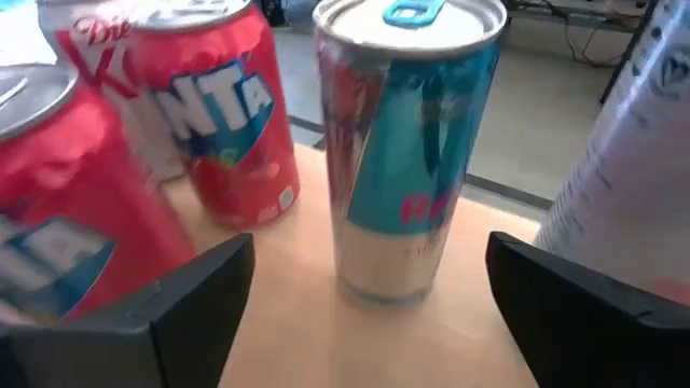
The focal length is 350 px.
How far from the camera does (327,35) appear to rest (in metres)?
0.095

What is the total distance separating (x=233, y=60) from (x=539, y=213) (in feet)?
5.283

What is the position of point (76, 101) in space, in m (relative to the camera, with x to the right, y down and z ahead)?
(-0.078, -0.026, 0.101)

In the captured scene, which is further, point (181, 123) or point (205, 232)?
point (205, 232)

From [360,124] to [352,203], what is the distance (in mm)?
35

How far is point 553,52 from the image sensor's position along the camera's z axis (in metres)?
2.581

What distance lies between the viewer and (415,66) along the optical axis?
0.087 meters

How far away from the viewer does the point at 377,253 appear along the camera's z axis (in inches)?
5.53

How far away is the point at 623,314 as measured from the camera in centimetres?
6.5

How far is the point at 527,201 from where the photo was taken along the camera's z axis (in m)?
1.536

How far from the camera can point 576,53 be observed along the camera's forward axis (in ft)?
8.200

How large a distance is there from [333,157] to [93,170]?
2.91 inches

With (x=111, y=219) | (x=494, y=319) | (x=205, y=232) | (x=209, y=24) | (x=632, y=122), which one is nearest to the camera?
(x=632, y=122)

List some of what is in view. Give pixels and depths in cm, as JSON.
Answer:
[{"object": "teal-and-silver can", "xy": [404, 140], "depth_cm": 10.2}, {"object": "white can", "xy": [624, 184], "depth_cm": 8.9}]

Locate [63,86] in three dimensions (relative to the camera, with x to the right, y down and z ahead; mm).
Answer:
(-84, -32, 104)

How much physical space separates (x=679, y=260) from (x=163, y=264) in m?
0.163

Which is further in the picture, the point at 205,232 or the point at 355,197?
the point at 205,232

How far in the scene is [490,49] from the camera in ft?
0.289
